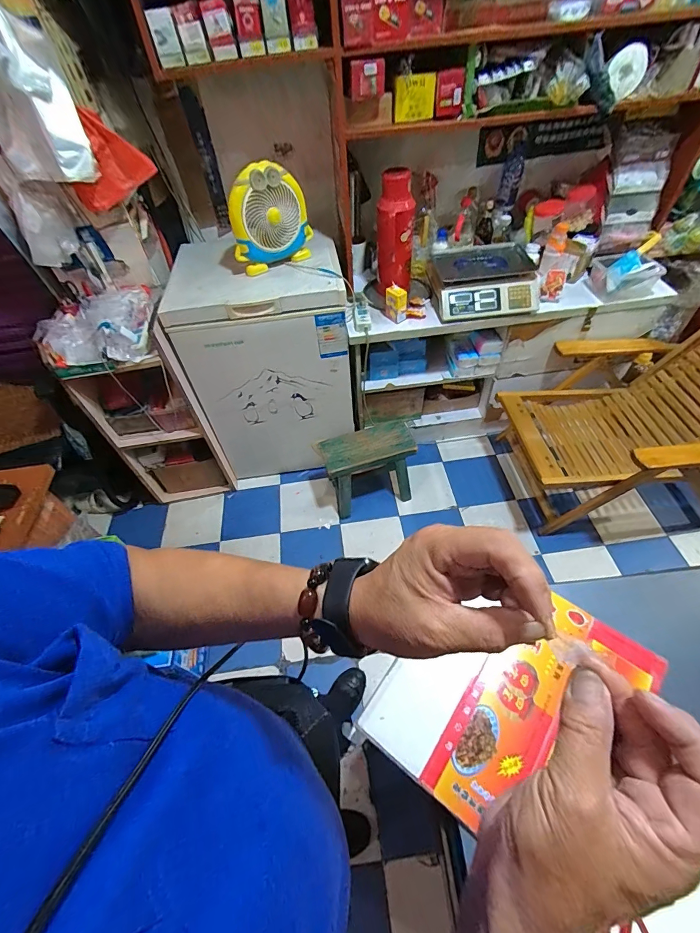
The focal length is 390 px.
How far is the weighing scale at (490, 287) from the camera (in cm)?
144.9
